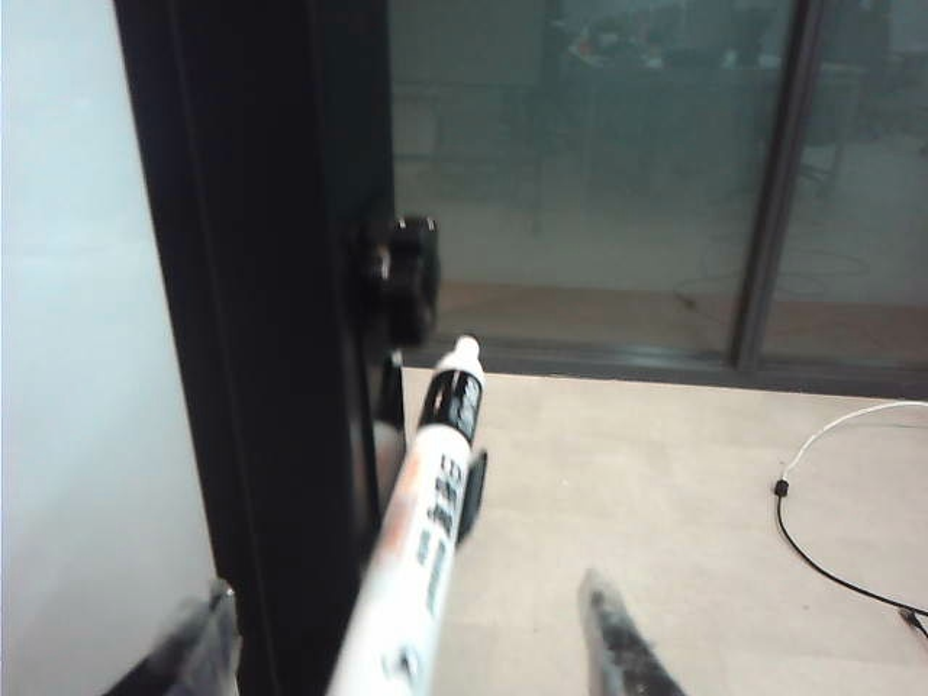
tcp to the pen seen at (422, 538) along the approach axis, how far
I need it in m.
0.018 m.
